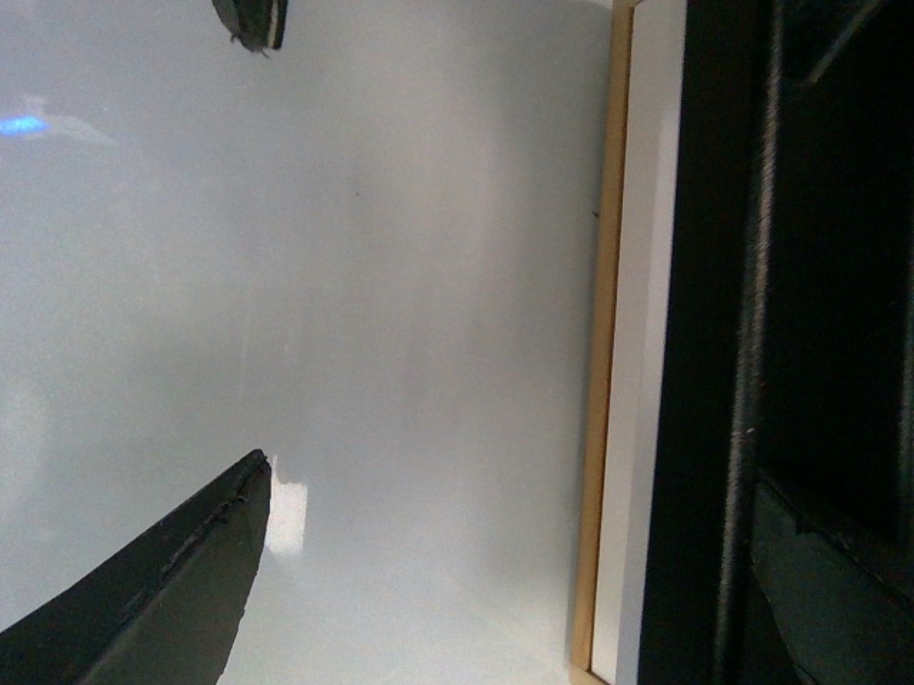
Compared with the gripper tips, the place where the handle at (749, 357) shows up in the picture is higher.
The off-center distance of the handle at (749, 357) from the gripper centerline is 4 centimetres to the right.
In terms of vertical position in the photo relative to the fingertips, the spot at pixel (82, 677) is further down.
